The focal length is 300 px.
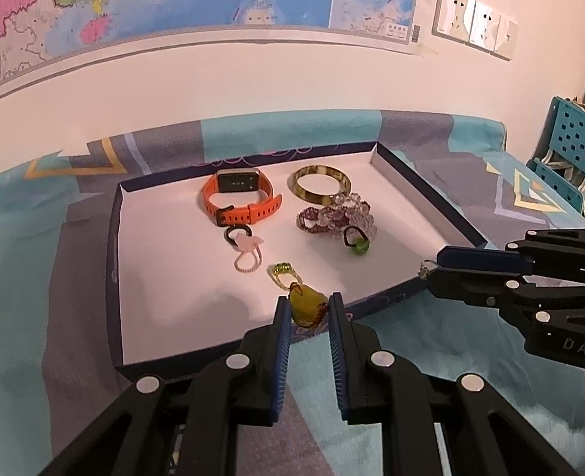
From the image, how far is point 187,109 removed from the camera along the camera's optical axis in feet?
1.02

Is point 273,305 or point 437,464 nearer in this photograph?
point 437,464

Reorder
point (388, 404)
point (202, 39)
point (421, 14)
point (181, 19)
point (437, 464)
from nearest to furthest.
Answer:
1. point (437, 464)
2. point (388, 404)
3. point (181, 19)
4. point (202, 39)
5. point (421, 14)

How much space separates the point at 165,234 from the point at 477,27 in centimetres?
56.0

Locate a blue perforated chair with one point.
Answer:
[569,143]

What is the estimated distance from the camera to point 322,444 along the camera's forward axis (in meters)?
0.14

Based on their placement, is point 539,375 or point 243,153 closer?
point 539,375

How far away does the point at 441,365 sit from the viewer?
0.17 m

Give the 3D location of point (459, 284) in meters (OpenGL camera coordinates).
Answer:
(0.087, -0.025, -0.136)

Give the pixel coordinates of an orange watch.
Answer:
(239,202)

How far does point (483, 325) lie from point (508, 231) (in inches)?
6.07

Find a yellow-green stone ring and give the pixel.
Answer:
(305,305)

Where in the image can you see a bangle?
[322,182]

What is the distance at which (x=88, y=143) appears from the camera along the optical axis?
276 mm

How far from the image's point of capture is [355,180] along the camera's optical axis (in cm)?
32.3

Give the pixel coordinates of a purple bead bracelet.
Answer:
(336, 218)

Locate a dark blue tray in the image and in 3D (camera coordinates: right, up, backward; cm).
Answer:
(114, 254), at (-13.4, -1.3, -19.4)

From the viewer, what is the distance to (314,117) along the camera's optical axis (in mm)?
363

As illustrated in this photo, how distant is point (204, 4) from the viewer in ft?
0.77

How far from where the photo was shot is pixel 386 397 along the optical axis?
0.219ft

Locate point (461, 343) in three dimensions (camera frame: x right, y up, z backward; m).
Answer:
(0.126, -0.081, -0.187)

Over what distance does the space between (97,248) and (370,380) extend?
9.69 inches

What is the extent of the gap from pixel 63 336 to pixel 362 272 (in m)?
0.24
